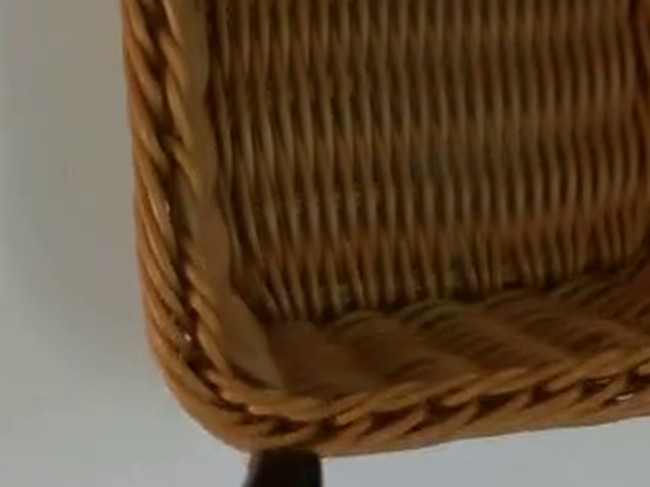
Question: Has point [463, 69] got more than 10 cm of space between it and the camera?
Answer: yes

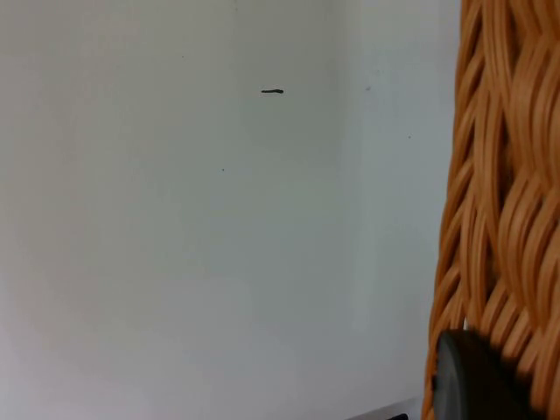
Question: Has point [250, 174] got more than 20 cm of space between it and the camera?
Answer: yes

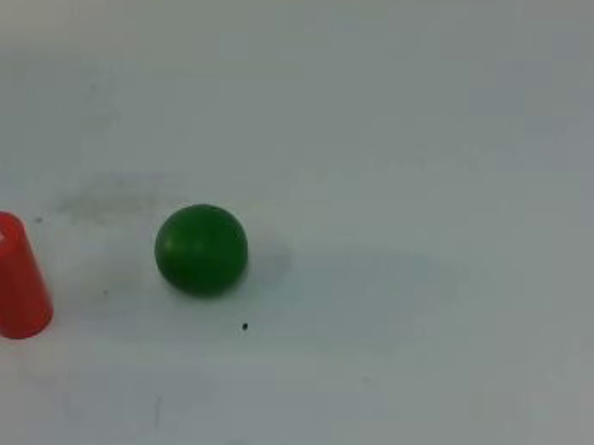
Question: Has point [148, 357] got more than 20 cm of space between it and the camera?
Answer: yes

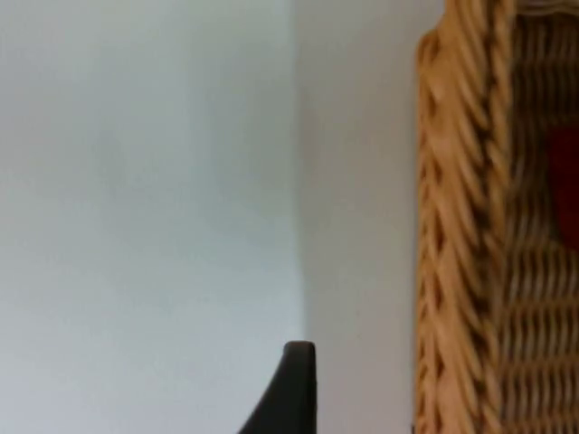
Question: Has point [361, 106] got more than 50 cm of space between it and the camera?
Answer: no

